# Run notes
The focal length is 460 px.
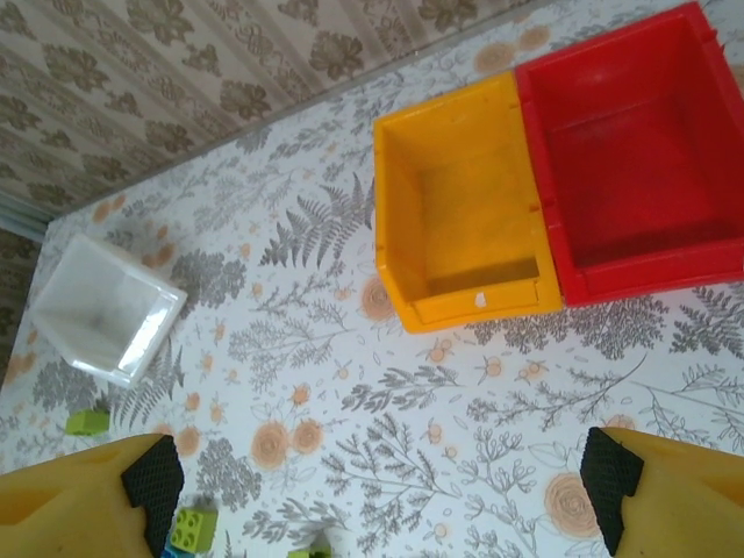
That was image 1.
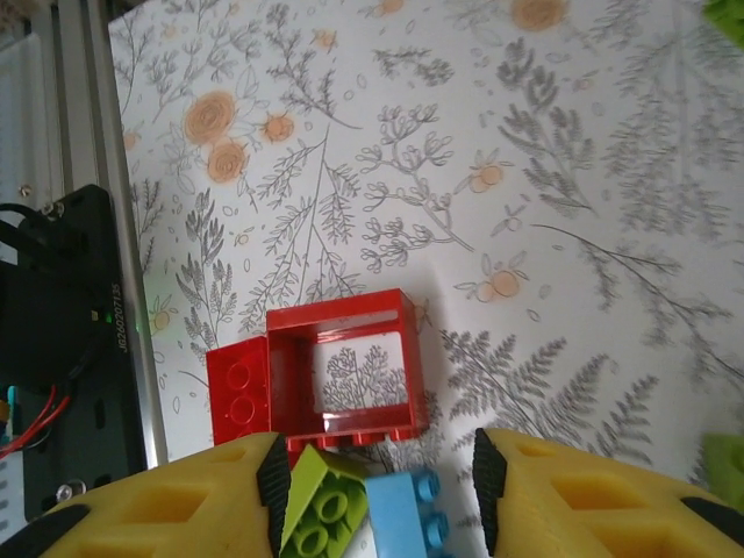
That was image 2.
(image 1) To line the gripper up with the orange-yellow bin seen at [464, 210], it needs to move 0.081 m to the right.
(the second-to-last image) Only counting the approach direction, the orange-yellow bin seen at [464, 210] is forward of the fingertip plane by 0.324 m.
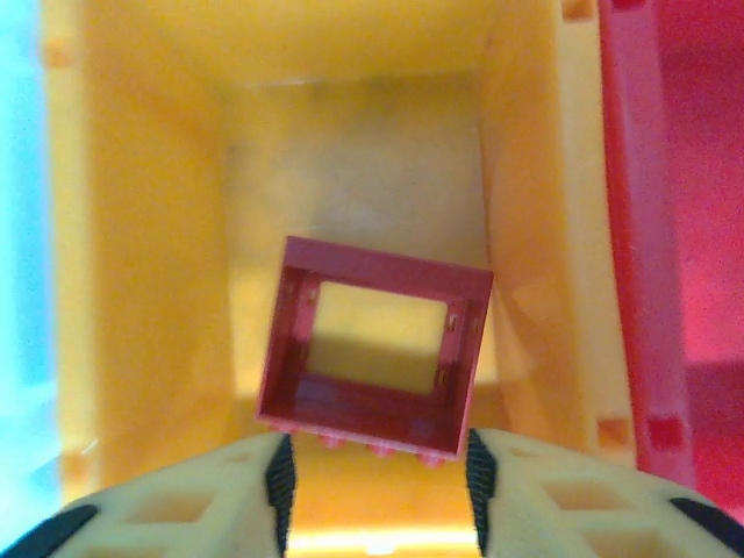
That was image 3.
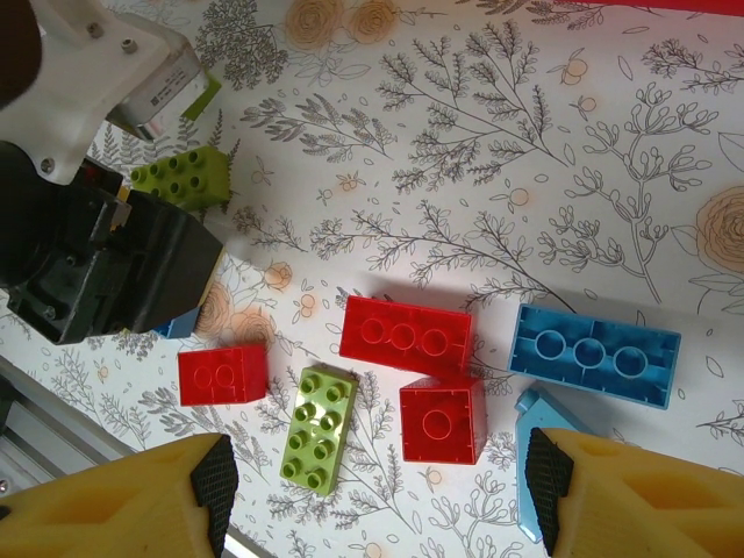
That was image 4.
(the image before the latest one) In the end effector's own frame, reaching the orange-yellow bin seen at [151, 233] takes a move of 0.061 m to the left, 0.031 m up and 0.047 m forward.
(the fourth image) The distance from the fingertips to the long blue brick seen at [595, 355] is 0.137 m.
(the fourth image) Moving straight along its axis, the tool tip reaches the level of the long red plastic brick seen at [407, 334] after 0.122 m.
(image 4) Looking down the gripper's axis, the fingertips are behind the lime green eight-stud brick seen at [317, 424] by 0.122 m.
